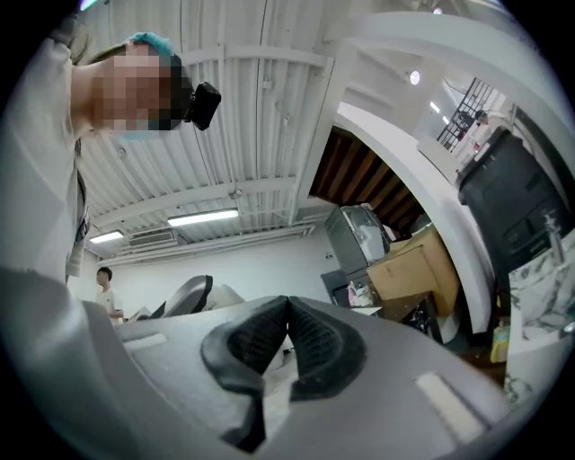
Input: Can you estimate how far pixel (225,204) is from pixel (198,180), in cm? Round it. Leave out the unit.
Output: 69
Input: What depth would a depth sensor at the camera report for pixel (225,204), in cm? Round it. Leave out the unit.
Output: 238
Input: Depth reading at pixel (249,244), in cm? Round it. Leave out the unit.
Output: 323
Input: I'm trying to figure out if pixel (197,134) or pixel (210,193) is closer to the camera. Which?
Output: pixel (197,134)
